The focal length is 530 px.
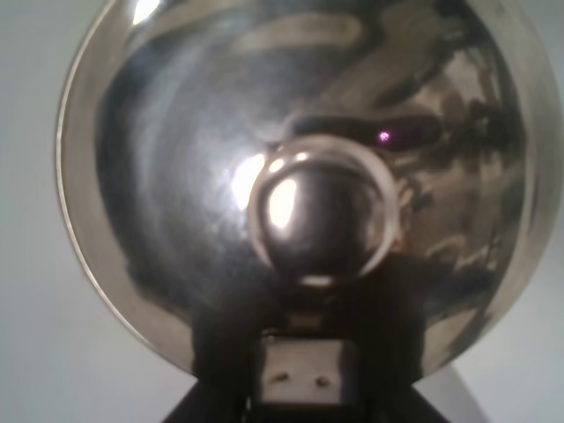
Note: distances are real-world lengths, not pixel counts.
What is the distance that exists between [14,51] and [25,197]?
0.244 feet

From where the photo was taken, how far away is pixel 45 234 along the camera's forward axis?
287 millimetres

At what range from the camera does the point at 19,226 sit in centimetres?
28.7

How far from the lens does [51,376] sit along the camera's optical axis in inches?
11.52

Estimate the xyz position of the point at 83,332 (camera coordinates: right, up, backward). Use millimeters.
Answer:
(-106, -67, -293)

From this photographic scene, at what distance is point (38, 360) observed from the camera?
294 millimetres

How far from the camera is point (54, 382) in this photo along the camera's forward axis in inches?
11.49

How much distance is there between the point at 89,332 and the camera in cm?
29.2

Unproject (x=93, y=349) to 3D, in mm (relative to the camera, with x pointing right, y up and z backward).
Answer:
(-100, -76, -292)

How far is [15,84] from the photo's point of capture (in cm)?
27.3

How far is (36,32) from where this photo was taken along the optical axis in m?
0.269

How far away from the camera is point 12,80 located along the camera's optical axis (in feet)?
0.898

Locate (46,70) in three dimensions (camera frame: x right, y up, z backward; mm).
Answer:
(-117, 69, -271)

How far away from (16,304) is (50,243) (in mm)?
40
